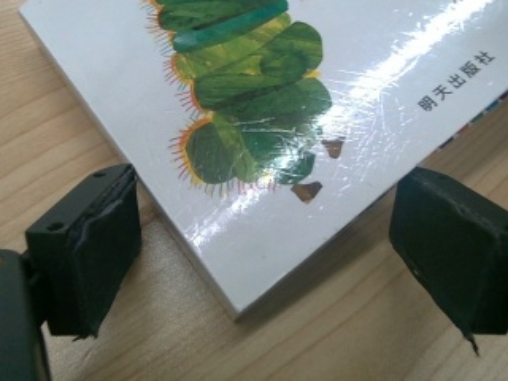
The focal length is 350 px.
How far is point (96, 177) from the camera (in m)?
0.084
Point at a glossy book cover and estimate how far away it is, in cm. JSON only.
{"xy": [270, 103], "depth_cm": 9.0}
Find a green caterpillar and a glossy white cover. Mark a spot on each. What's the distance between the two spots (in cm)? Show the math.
Green caterpillar: pixel (245, 59), depth ≈ 9.4 cm
Glossy white cover: pixel (399, 43), depth ≈ 9.5 cm
Offset in the image plane ≈ 4.3 cm
Depth offset = 9.5 − 9.4 = 0.1 cm
Total distance = √(offset in the image plane² + depth offset²) = √(4.3² + 0.1²) = 4.3 cm
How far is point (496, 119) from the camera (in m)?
0.137
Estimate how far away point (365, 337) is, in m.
0.096
